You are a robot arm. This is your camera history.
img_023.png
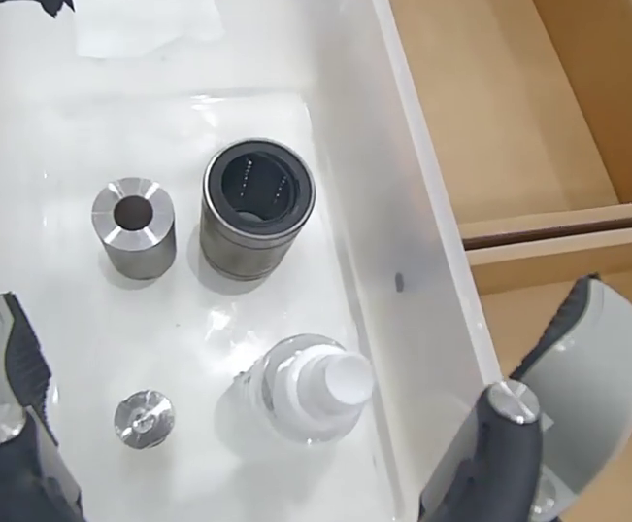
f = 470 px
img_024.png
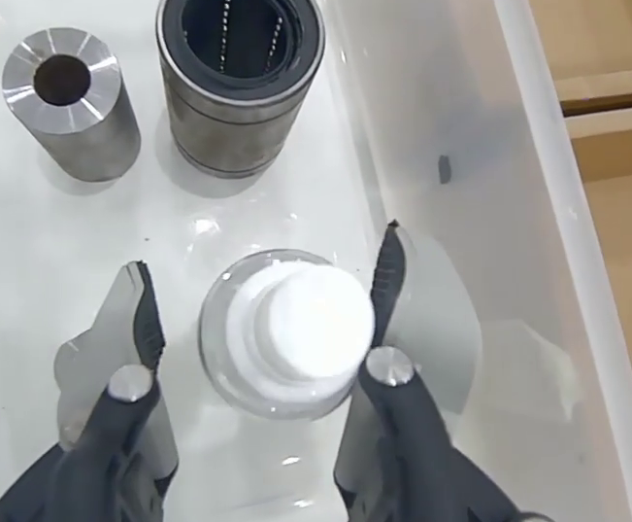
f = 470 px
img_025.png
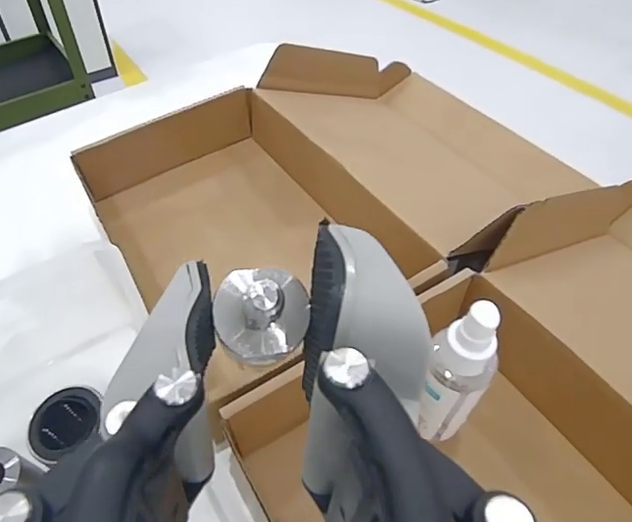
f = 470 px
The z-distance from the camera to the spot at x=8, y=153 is 56.9 cm.
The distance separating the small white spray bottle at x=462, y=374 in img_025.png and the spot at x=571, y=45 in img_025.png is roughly 234.6 cm.
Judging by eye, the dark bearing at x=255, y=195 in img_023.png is 24.1 cm from the camera.
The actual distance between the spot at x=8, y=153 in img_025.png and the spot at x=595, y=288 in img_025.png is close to 67.4 cm.
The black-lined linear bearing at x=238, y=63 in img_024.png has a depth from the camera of 16.8 cm.
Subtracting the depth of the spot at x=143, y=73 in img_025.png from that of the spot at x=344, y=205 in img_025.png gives -146.8 cm.
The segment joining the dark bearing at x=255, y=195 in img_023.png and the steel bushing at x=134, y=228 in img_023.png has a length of 6.3 cm.
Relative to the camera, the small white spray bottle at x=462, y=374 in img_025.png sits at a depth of 26.2 cm.
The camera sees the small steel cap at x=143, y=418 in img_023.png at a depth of 19.4 cm.
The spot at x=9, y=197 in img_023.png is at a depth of 24.6 cm.
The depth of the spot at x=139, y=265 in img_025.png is 44.2 cm.
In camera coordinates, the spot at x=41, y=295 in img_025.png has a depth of 33.1 cm.
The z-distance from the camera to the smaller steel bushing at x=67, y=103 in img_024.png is 15.2 cm.
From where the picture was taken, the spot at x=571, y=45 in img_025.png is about 209.7 cm away.
